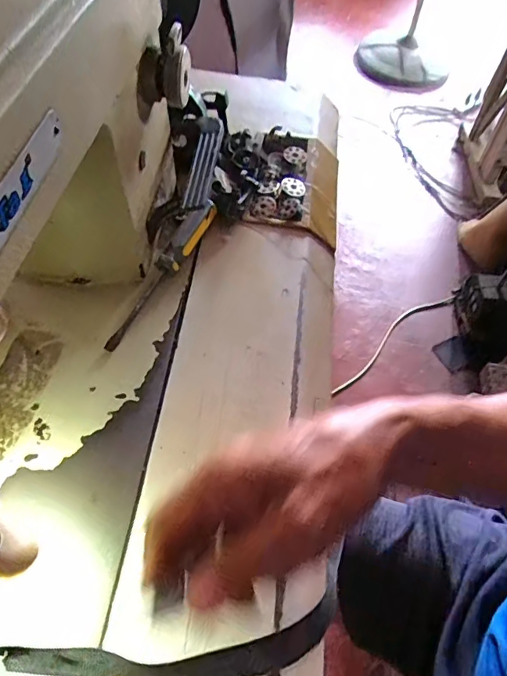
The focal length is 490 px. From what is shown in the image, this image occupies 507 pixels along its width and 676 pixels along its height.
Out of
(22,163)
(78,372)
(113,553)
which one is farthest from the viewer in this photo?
(78,372)

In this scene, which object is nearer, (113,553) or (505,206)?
(113,553)

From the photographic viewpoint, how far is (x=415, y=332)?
142.9 centimetres

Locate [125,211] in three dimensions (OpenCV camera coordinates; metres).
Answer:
(-0.094, -0.093, 0.363)

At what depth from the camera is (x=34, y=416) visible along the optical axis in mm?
341

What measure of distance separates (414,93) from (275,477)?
2313mm

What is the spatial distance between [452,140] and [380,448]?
207.4cm

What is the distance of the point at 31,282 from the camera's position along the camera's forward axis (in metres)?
0.408

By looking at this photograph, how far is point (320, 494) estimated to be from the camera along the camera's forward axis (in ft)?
0.714

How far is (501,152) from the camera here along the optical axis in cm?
166.7

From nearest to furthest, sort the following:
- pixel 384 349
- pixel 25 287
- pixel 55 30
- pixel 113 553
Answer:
pixel 55 30
pixel 113 553
pixel 25 287
pixel 384 349

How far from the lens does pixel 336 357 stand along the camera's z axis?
132.4cm

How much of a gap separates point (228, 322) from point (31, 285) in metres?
0.165

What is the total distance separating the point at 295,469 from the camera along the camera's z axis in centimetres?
22.3

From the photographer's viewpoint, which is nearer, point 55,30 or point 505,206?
point 55,30

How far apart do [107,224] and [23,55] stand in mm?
167

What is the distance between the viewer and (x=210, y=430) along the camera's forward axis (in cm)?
34.4

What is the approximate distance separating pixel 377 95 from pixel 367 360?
119.6cm

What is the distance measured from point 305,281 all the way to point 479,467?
20.8 centimetres

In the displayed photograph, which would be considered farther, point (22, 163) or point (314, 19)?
point (314, 19)

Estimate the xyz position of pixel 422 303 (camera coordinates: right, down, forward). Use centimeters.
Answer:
(50.6, -10.2, 148.3)

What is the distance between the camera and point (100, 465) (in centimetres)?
32.8

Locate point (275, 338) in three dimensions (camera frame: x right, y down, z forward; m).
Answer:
(0.017, 0.000, 0.392)
